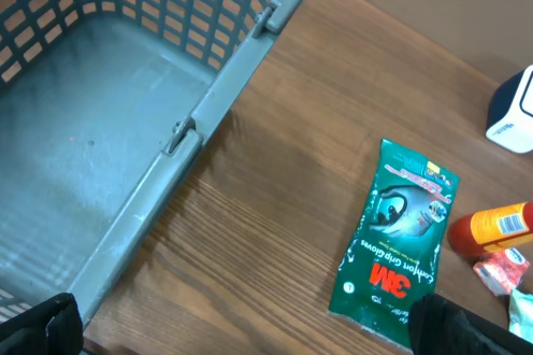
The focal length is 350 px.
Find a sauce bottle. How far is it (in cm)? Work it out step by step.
Pixel: (503, 227)
Endpoints: (515, 204), (526, 242)
Span in pixels = sqrt((526 - 515)**2 + (242 - 204)**2) = 40 px
Physical span ~ 5.0 cm
Depth = focal length * physical span / span in pixels = 350 * 5.0 / 40 = 43.8 cm
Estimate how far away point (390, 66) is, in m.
0.63
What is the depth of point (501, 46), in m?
0.64
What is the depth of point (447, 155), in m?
0.59
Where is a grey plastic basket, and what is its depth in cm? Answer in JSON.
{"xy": [57, 81], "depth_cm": 44.9}
